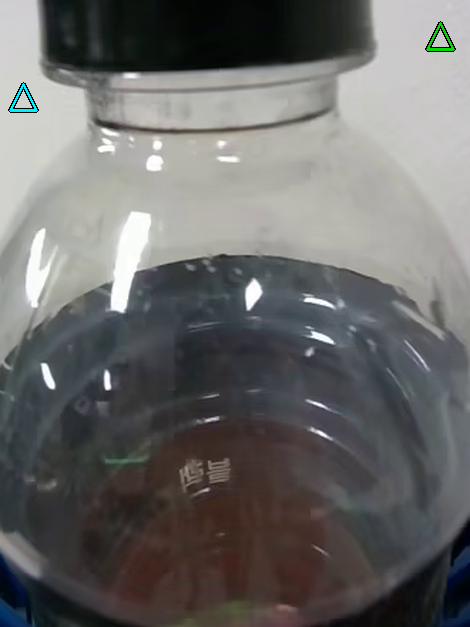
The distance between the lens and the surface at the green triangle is 0.274 m.
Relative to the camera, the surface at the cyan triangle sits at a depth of 0.354 m.
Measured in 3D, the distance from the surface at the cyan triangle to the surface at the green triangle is 0.251 m.
